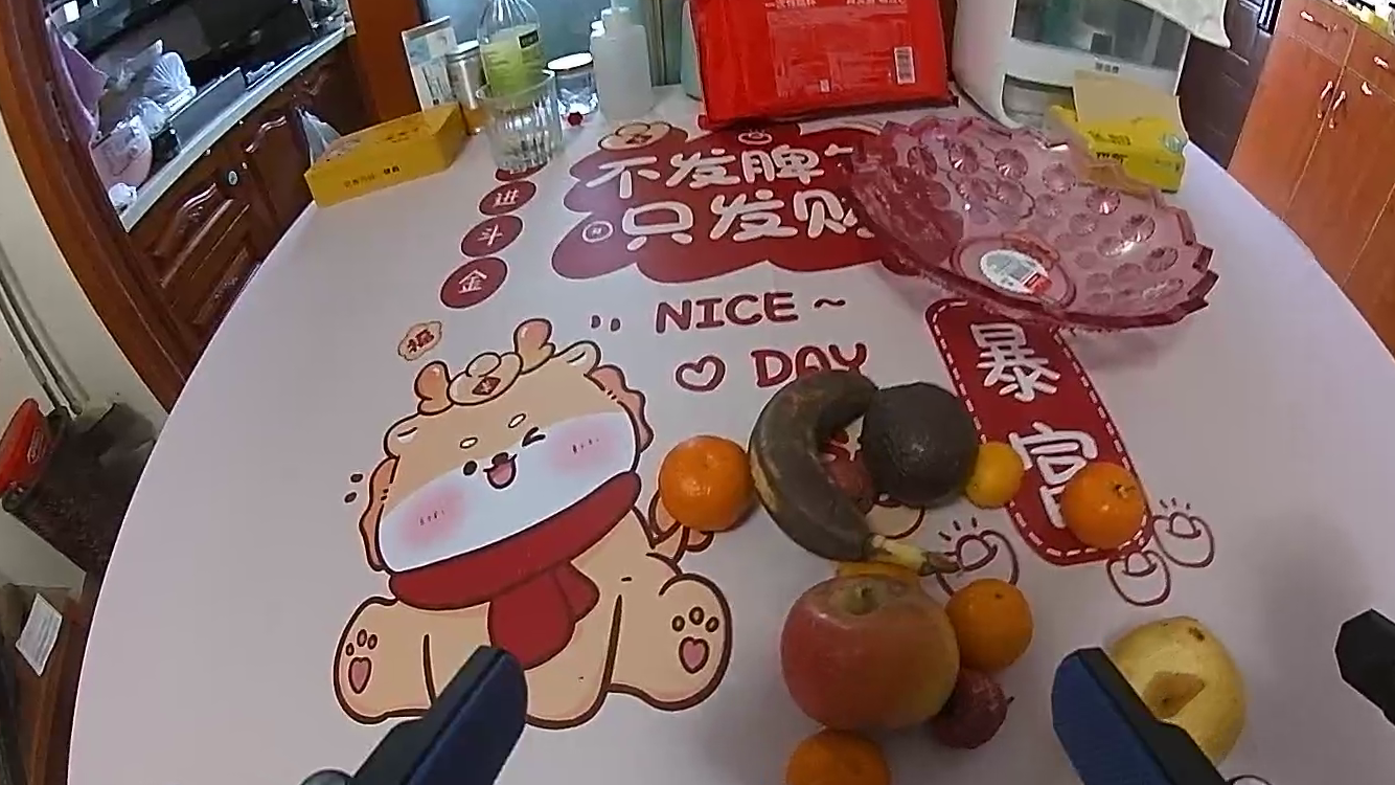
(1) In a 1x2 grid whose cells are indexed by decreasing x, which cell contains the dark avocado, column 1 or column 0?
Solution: column 0
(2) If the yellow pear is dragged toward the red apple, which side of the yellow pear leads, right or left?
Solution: left
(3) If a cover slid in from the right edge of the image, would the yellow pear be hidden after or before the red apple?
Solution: before
